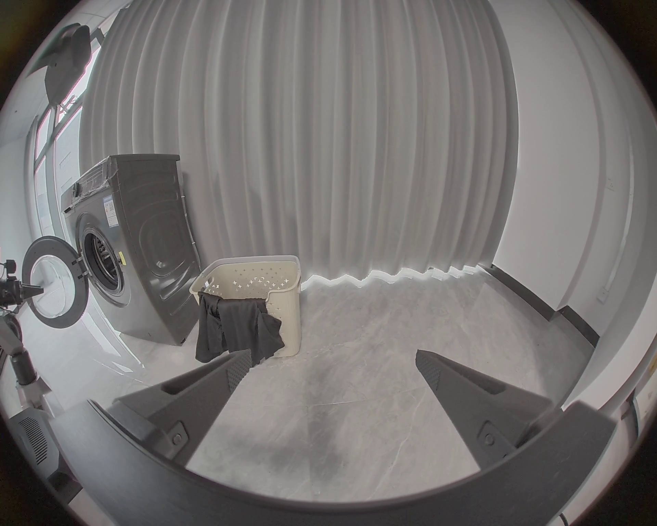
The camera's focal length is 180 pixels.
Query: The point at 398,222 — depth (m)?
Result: 1.051 metres
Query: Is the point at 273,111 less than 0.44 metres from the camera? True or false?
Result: false
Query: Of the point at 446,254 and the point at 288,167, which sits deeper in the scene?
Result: the point at 446,254
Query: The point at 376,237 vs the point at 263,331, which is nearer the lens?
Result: the point at 263,331
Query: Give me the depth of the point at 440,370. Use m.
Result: 0.075 metres
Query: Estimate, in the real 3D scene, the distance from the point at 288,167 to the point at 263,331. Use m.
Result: 0.796 metres
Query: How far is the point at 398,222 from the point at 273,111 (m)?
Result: 0.949 metres
